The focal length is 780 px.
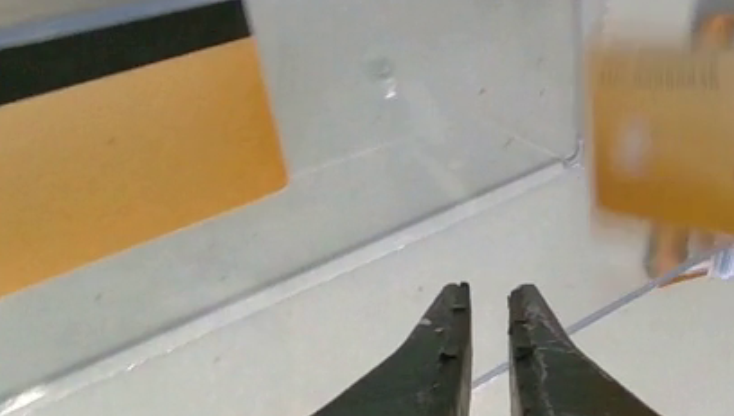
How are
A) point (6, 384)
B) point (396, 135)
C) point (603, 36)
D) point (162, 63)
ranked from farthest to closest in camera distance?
1. point (603, 36)
2. point (396, 135)
3. point (6, 384)
4. point (162, 63)

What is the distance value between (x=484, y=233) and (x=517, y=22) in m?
0.064

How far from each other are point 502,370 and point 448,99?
10.2cm

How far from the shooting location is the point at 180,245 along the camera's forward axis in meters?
0.188

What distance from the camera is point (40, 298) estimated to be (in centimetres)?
17.7

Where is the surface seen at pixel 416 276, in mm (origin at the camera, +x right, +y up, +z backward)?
(15, -20, -226)

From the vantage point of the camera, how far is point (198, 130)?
0.547 ft

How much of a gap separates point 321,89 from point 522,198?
0.079 metres

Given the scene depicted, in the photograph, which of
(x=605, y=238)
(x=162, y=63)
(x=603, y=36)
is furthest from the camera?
(x=605, y=238)

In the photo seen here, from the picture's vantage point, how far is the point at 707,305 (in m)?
0.315

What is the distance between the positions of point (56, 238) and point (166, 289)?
0.034m

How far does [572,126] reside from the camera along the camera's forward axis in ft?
0.776

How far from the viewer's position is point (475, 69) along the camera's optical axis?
0.210 m

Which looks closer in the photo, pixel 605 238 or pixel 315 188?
pixel 315 188

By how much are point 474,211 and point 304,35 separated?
0.076m

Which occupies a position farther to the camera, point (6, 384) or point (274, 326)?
point (274, 326)

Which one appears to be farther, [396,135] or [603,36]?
[603,36]

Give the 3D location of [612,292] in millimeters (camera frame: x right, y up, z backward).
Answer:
(91, -31, -277)

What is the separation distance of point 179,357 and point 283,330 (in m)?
0.027

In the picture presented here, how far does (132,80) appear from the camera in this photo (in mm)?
157

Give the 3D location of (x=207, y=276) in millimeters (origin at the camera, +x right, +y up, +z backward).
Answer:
(-37, -16, -194)

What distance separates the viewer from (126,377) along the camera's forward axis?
19.4 cm

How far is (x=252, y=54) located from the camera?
0.167 metres
